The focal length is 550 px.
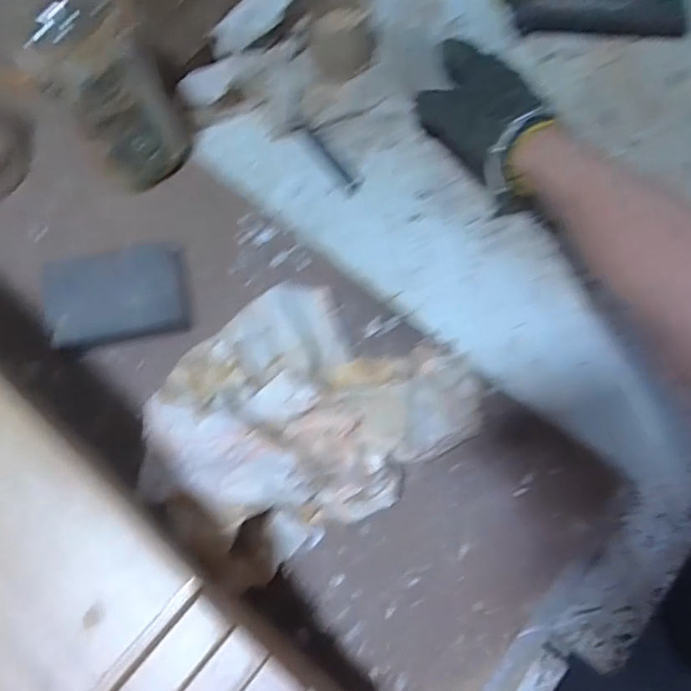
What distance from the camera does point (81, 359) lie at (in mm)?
424

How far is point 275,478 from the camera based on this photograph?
1.088ft

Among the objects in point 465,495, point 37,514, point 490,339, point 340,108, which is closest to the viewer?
point 37,514

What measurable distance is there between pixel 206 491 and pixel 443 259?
274 mm

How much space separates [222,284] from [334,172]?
0.152m

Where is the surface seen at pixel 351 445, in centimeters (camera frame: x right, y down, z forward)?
(0.4, 6.7, 36.8)

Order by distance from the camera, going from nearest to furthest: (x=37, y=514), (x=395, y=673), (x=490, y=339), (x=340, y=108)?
(x=37, y=514) < (x=395, y=673) < (x=490, y=339) < (x=340, y=108)

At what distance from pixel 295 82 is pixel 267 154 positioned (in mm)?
73

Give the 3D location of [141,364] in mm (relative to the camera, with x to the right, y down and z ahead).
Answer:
(-158, 15, 427)

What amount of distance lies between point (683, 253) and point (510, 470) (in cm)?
18.9

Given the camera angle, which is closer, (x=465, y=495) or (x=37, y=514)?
(x=37, y=514)

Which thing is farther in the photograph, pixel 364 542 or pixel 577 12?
pixel 577 12

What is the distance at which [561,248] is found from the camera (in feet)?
1.519

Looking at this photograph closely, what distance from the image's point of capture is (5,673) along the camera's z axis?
0.722 ft

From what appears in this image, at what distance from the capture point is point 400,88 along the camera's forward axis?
518mm

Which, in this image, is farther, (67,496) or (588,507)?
(588,507)

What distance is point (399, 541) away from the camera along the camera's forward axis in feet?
1.263

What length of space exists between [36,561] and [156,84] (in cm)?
36.7

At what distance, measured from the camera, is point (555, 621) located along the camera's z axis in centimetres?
37.5

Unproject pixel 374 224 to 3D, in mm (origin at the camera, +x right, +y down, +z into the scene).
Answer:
(26, -108, 489)

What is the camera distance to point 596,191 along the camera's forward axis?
343 millimetres

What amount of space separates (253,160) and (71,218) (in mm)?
165

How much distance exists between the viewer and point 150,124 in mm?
431
